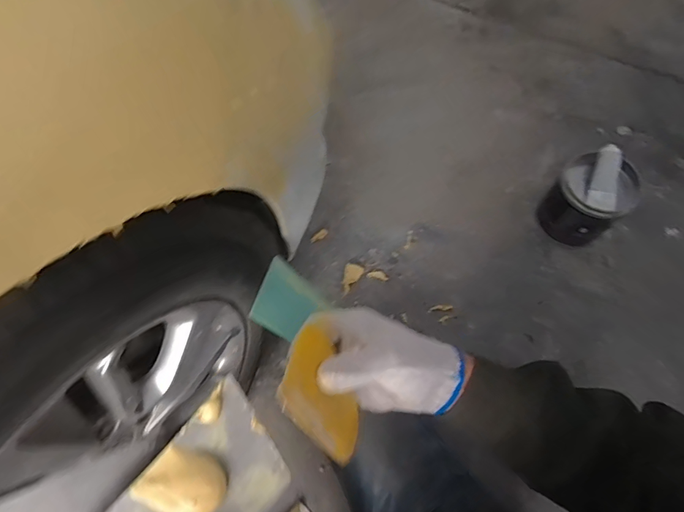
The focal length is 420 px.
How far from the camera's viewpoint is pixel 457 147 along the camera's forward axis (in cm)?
104.9

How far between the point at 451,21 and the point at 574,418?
118.5 centimetres

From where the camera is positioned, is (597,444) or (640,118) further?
(640,118)

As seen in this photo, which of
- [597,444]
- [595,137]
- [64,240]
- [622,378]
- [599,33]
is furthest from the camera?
[599,33]

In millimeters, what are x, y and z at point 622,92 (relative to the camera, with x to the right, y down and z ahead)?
(719, -419, 1097)

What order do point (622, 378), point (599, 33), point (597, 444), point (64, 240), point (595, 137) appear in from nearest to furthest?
point (64, 240), point (597, 444), point (622, 378), point (595, 137), point (599, 33)

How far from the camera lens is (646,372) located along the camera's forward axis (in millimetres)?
843

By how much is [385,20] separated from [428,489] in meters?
1.254

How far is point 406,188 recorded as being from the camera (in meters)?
1.084

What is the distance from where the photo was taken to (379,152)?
3.521ft

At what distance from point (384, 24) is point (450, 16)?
198 millimetres

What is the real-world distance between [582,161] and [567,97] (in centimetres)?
35.0

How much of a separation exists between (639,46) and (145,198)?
4.872 ft

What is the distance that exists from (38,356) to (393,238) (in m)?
0.758

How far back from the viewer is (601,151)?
84.8 centimetres

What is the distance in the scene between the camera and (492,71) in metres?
1.136

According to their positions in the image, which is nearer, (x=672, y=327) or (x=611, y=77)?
(x=672, y=327)

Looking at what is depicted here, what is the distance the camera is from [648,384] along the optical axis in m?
0.828

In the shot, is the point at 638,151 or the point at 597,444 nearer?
the point at 597,444

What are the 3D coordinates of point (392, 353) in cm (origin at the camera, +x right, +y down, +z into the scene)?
(3.9, 7.4, 32.0)

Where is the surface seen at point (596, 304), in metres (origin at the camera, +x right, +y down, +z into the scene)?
(0.547, 0.106, 0.911)

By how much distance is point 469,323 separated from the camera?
91.4cm

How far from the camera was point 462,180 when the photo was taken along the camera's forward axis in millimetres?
1043
